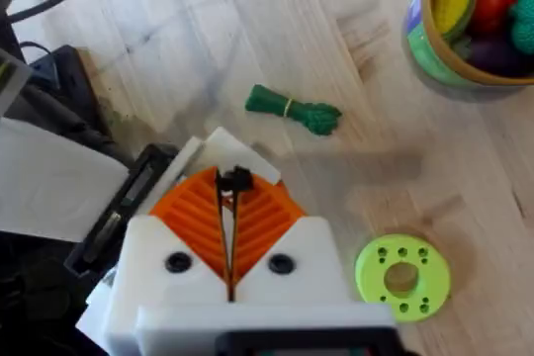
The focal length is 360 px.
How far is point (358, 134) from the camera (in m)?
0.40
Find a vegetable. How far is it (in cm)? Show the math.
Pixel: (292, 107)
Edge pixels: (250, 93), (337, 125)
Span in pixels = √((337 - 250)² + (125 - 93)²) = 93 px
Actual span ≈ 9.8 cm
Depth = focal length · actual span / span in pixels = 360 · 9.8 / 93 = 37.9 cm
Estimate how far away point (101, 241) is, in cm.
23.3
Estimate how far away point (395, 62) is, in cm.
39.2
